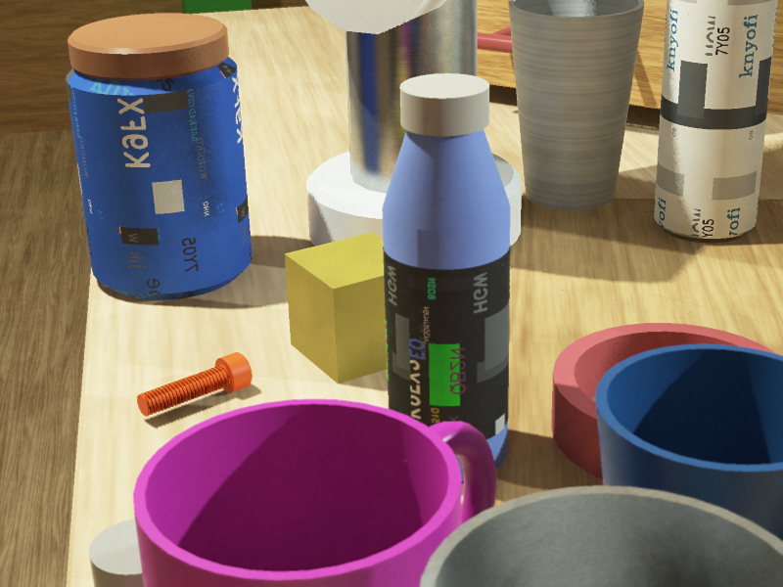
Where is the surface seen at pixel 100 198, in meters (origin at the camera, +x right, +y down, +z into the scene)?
(-0.138, -0.045, 0.613)

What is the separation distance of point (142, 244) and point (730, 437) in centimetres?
32.5

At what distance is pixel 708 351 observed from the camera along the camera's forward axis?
37.5 centimetres

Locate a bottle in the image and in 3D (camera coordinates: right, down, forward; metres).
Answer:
[447, 263], at (0.019, -0.010, 0.438)

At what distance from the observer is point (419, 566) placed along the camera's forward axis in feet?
1.010

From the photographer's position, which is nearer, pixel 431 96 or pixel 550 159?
pixel 431 96

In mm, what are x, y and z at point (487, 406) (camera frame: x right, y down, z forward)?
(35, 41, 467)

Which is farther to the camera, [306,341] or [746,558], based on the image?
[306,341]

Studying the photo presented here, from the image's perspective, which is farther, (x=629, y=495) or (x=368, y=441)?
(x=368, y=441)

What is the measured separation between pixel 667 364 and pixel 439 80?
0.427 feet

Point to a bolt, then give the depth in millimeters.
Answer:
[199, 384], 532 millimeters

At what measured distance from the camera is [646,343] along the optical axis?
53.0 centimetres

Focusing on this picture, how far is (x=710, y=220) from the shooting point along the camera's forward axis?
662 millimetres

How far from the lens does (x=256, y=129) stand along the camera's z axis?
87.8 centimetres

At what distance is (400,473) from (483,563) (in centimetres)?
8.2

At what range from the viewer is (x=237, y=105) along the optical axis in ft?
2.037

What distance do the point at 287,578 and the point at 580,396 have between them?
0.211 metres

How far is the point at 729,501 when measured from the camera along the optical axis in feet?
1.055

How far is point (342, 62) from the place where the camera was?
1034 mm
